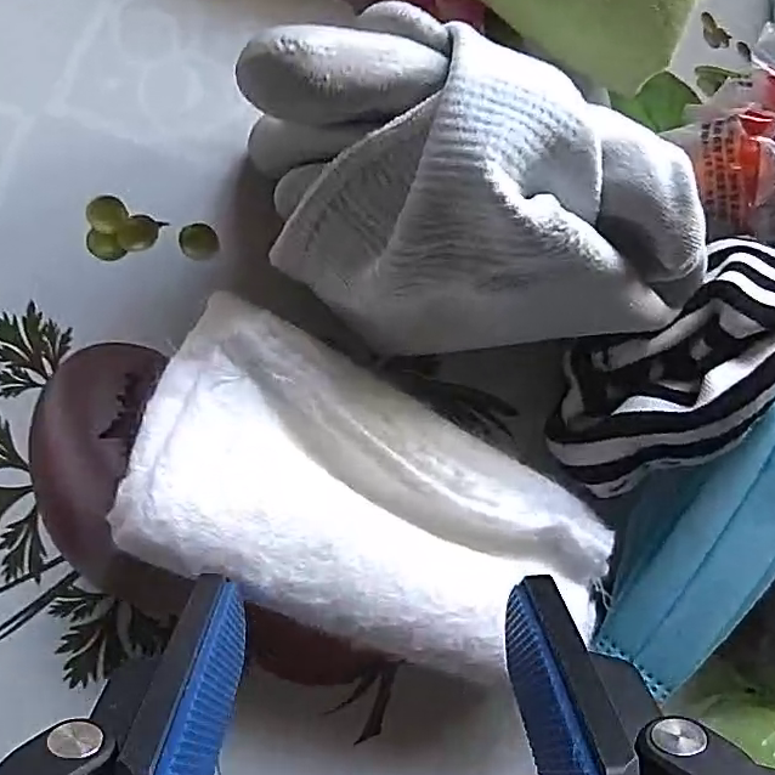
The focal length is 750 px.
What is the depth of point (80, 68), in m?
0.126
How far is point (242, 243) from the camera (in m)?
0.142
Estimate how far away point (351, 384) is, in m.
0.135
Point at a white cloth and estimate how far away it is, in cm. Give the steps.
Location: (282, 470)
Edges: (317, 627), (419, 404)
Size in pixels = √((419 - 317)² + (627 - 404)²) = 245 px
Actual size ≈ 4.5 cm
Distance from the camera = focal length × actual size / size in pixels = 750 × 4.5 / 245 = 13.8 cm
